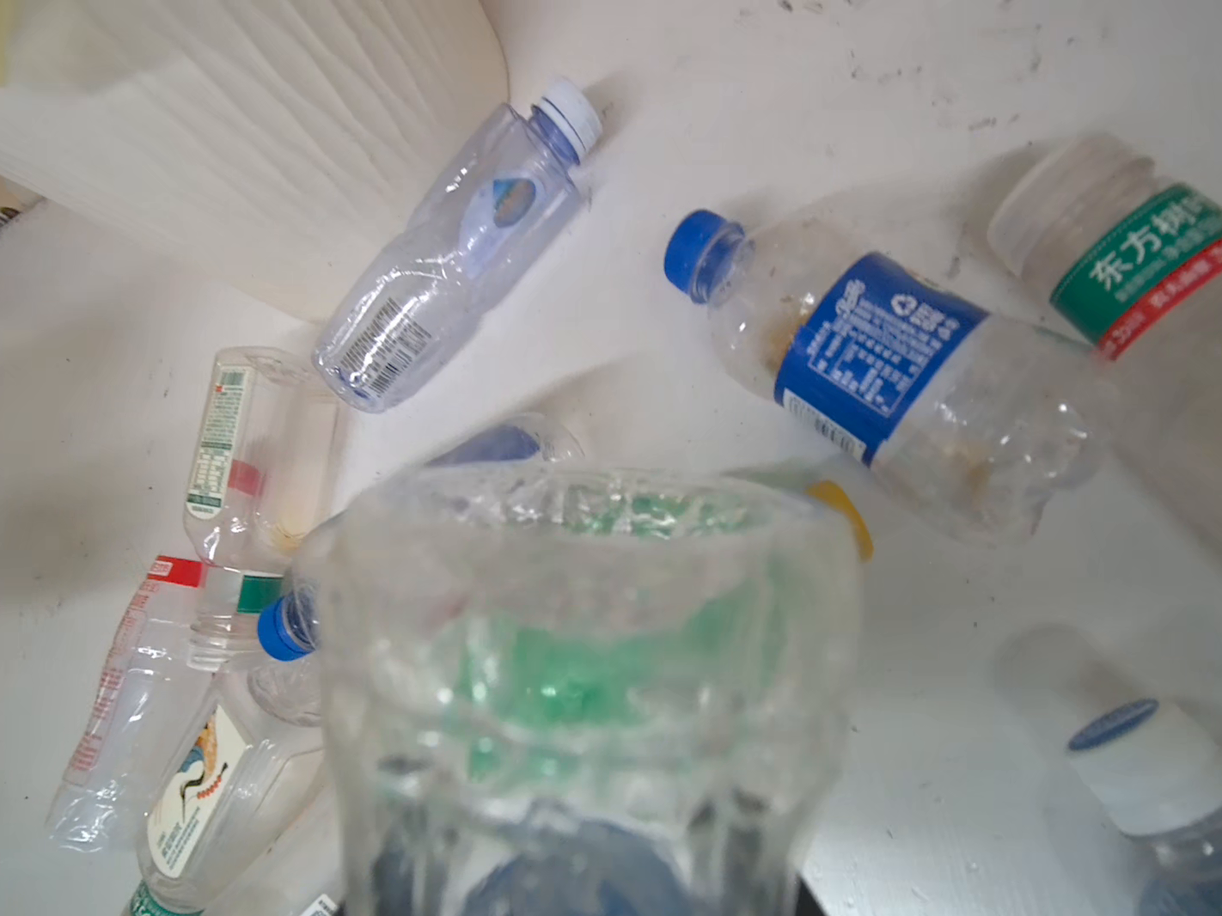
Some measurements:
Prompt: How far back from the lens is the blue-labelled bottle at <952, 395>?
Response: approx. 17cm

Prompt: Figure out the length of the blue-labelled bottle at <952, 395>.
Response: approx. 15cm

